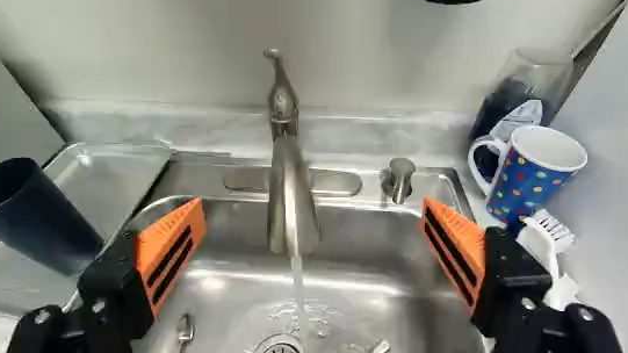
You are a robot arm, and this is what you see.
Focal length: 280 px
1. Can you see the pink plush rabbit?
no
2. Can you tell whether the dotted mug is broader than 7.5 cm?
yes
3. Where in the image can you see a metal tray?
(x=127, y=180)
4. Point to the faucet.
(x=290, y=188)
